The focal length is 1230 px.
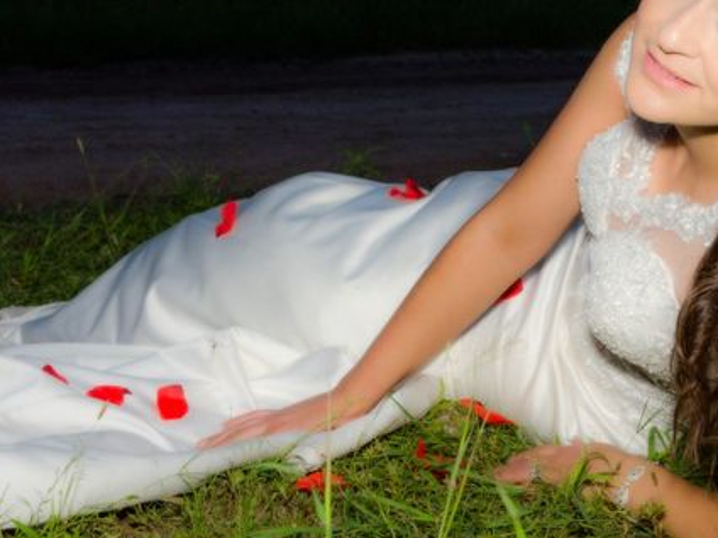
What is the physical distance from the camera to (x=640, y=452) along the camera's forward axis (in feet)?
9.23

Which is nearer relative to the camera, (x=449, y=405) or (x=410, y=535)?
(x=410, y=535)

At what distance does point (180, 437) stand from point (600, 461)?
92cm

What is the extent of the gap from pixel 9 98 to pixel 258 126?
143cm

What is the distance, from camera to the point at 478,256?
2682 millimetres

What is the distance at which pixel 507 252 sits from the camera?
2.70 meters

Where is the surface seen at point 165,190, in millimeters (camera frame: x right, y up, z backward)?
(-820, 333, -5221)

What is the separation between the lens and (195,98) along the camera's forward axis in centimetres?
715

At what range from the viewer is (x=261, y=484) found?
2.65 metres

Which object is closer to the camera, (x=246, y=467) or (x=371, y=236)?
(x=246, y=467)

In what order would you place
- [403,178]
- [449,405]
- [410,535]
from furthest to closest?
[403,178]
[449,405]
[410,535]

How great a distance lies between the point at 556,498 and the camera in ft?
8.54

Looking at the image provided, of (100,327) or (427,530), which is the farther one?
(100,327)

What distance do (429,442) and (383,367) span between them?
27 centimetres

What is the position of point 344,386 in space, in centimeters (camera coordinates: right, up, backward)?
(-3, -26, -277)

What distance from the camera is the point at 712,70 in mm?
2113

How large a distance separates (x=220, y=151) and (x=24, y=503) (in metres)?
3.78

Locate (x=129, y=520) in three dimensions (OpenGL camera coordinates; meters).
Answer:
(-0.48, -0.53, -2.59)

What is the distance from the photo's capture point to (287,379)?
2904 millimetres

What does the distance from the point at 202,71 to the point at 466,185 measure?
497 centimetres

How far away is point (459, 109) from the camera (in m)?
7.20

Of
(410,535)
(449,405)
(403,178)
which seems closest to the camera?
(410,535)

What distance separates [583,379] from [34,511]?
4.10 ft
